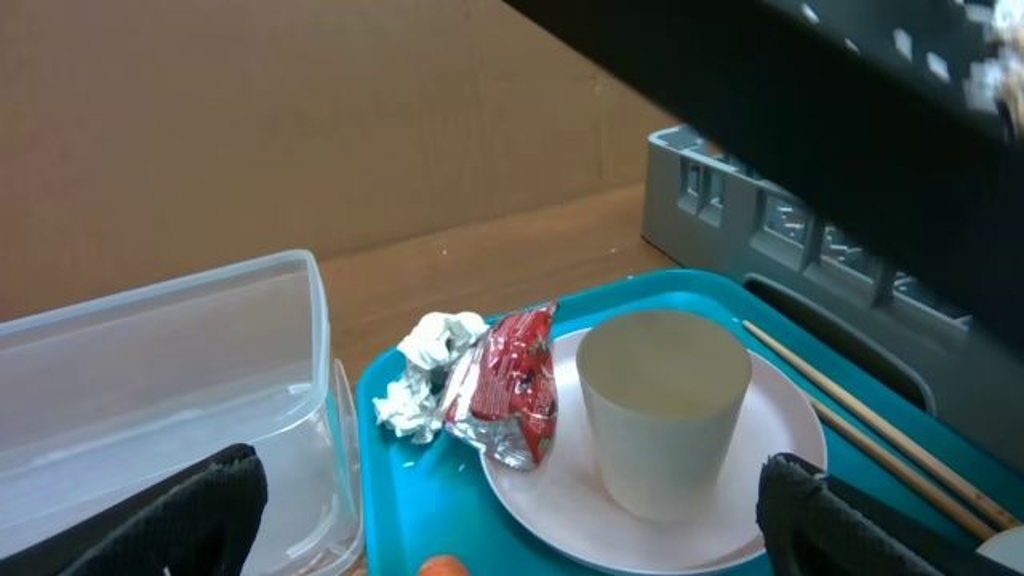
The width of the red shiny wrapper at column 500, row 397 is 0.064 m.
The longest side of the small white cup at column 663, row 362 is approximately 0.099 m.
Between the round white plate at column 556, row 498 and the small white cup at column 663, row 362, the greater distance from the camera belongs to the round white plate.
